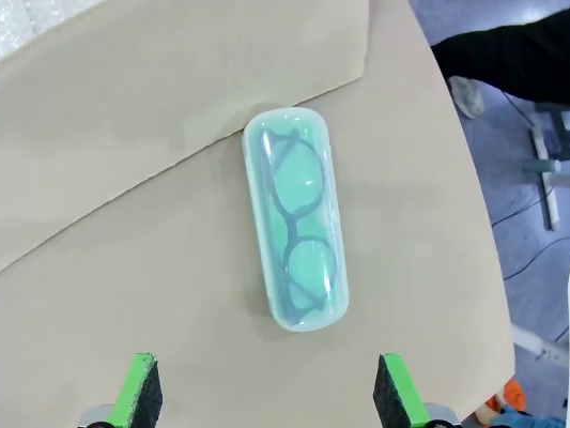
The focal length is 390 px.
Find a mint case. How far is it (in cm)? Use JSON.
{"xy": [295, 220], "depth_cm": 26.8}
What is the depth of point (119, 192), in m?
0.242
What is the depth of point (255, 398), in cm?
31.4
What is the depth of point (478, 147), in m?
1.380
